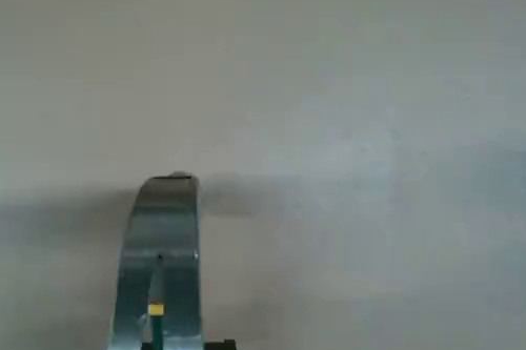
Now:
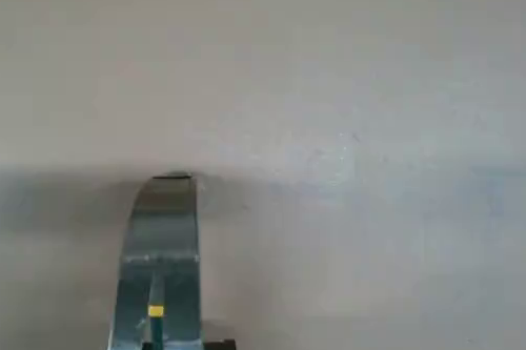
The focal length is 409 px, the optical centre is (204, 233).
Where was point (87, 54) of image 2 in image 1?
[152, 82]
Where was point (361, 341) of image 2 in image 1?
[412, 320]
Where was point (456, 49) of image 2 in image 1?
[480, 49]
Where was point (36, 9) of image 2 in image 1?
[106, 48]
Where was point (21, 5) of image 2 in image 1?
[93, 46]
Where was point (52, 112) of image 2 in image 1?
[123, 135]
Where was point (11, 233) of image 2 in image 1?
[93, 243]
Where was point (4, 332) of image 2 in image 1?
[91, 330]
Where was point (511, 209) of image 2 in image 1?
out of view
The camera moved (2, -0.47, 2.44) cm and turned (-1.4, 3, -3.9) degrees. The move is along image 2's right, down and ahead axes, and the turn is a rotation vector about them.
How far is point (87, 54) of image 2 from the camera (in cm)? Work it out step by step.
In image 1: (152, 82)
Lens distortion: small
With the camera's turn undone = (152, 82) rotated by (1.4, -3, 3.9) degrees = (140, 65)
Parallax in x = 140 - 87 = 53 px
Pixels from centre = 140 - 204 = -64 px
Depth = (focal length * move right - pixels from centre * move ahead) / parallax = (409 * 2 - (-64) * 2.44) / 53 = (818 - (-156.16)) / 53 = 974.16 / 53 = 18.4 cm
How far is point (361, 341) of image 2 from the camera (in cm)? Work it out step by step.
In image 1: (412, 320)
Lens distortion: small
With the camera's turn undone = (412, 320) rotated by (1.4, -3, 3.9) degrees = (379, 320)
Parallax in y = 320 - 341 = -21 px
Pixels from centre = 320 - 233 = 87 px
Depth = (focal length * move down - pixels from centre * move ahead) / parallax = (409 * (-0.47) - 87 * 2.44) / (-21) = (-192.23 - 212.28) / (-21) = -404.51 / (-21) = 19.3 cm
